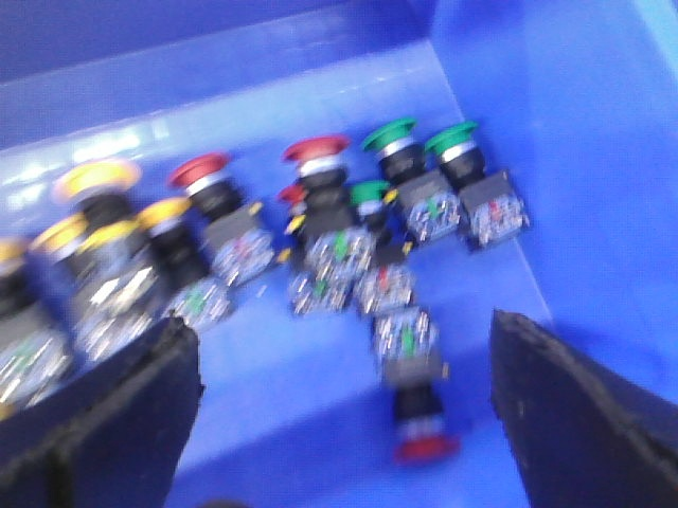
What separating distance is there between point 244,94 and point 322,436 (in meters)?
0.223

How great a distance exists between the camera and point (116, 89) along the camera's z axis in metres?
0.337

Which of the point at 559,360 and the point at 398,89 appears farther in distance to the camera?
the point at 398,89

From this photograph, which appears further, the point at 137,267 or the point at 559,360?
the point at 137,267

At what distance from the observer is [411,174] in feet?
1.052

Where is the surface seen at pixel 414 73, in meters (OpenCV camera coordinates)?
(0.053, -0.111, 0.368)

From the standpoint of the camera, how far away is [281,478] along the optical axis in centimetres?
29.7

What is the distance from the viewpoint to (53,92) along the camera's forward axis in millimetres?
330

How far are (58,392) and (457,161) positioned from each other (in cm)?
28.1

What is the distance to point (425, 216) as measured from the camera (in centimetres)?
31.4

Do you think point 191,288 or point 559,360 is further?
point 191,288

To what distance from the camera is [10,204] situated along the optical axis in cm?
31.1

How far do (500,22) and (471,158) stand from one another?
78 mm

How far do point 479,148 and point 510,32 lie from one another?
2.77 inches

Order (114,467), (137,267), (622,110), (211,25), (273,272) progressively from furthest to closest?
1. (211,25)
2. (273,272)
3. (137,267)
4. (622,110)
5. (114,467)

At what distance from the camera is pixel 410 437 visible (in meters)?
0.284

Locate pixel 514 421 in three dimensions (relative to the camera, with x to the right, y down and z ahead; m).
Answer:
(0.034, 0.037, 0.102)

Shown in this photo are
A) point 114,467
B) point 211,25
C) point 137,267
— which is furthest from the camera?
point 211,25

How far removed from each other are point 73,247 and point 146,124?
0.095 meters

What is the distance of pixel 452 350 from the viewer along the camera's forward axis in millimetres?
324

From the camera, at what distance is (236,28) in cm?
35.8

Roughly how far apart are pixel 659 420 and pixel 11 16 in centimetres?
33.3

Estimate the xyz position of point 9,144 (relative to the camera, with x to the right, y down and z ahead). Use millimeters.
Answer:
(-202, -52, 319)
